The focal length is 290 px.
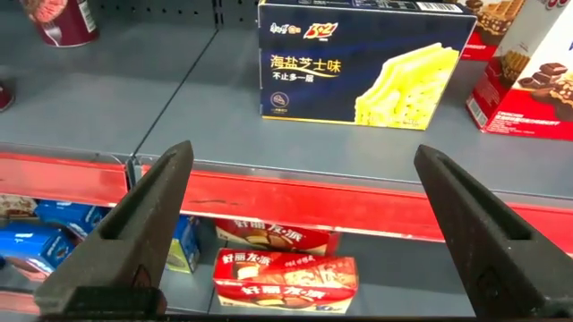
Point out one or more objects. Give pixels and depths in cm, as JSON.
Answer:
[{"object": "dark blue box", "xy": [363, 62], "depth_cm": 24.0}]

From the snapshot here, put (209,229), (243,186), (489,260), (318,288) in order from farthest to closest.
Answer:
(209,229) > (318,288) > (243,186) > (489,260)

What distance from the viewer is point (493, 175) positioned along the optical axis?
0.243 metres

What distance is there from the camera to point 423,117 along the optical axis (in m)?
0.271

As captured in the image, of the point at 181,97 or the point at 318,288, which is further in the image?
the point at 318,288

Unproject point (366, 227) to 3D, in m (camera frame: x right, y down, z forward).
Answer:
(0.069, 0.056, 0.246)

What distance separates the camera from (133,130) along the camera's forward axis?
275 mm

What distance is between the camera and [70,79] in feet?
1.094

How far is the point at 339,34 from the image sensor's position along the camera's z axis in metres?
0.227

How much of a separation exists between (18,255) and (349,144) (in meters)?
0.576

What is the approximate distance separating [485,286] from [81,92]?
380 millimetres

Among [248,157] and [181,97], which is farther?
[181,97]

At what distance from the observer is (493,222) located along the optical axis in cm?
8.2

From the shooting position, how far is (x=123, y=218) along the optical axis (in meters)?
0.080

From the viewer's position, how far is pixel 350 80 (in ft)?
0.830

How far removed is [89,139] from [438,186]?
284 mm

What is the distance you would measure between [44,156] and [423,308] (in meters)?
0.656

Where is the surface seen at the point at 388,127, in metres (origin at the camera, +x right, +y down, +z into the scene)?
(0.100, -0.033, 0.285)
